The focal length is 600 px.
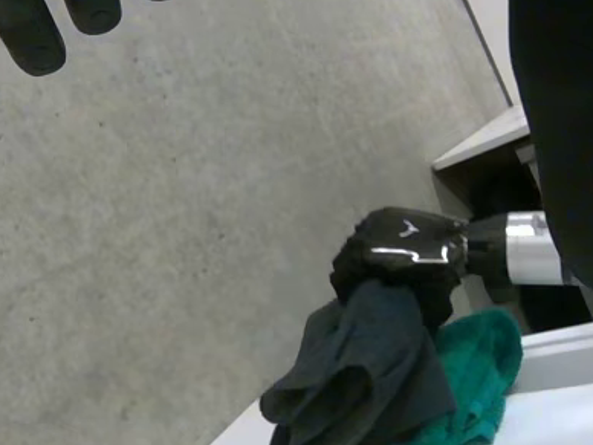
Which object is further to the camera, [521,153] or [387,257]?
[521,153]

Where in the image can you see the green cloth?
[476,390]

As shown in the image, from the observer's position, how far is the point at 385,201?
1.44 metres

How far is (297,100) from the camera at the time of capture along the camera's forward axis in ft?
4.16

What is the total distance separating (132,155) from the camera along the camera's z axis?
0.87m

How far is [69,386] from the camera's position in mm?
689

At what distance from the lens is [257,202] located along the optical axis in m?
1.06

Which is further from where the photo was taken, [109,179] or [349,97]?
[349,97]

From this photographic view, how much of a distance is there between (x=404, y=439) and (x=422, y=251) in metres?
0.17

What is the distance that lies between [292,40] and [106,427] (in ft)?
3.02

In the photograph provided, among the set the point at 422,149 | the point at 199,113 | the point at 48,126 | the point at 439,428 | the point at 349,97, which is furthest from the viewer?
the point at 422,149

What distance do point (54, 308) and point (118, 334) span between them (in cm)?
9.4

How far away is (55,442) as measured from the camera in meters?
0.66

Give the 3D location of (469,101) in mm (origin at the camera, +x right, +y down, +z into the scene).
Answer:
(628, -439, 2188)

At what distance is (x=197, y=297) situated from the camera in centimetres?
88.6

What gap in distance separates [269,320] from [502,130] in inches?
41.92

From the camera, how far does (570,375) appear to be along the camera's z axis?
1.869 ft

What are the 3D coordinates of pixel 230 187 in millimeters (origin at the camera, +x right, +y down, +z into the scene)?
(-113, -60, 1016)

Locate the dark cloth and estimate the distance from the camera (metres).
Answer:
(366, 373), 0.514 metres
